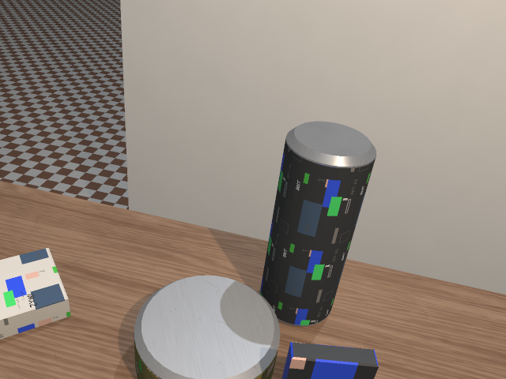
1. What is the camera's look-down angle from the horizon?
32°
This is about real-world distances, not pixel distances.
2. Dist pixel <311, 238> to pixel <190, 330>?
8.8 centimetres
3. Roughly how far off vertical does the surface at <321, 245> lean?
0°
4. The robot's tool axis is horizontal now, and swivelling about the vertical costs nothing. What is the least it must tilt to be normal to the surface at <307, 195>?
0°
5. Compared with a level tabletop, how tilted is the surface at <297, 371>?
90°
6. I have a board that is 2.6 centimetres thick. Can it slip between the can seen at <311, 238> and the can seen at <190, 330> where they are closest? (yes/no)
no
